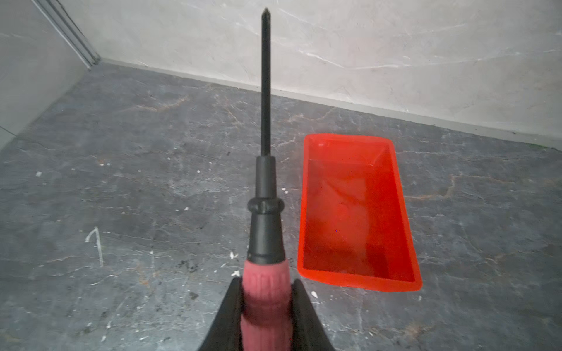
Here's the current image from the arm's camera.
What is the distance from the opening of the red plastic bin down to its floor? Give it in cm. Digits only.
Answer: 5.8
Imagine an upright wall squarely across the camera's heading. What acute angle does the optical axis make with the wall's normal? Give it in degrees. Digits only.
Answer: 61
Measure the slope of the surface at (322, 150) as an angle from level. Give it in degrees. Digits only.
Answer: 88
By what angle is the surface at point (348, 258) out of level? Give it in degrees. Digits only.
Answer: 1
